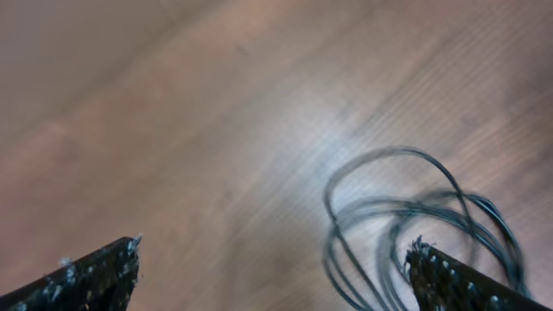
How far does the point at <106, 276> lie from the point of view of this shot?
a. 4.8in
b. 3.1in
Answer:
b
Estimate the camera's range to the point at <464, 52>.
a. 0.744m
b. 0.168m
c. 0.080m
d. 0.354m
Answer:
d
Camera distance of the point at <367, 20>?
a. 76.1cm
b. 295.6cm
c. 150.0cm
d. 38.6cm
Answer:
d
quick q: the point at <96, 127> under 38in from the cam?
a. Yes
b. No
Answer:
a
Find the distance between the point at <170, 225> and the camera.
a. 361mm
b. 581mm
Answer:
a
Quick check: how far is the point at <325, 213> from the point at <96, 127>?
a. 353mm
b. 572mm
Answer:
a
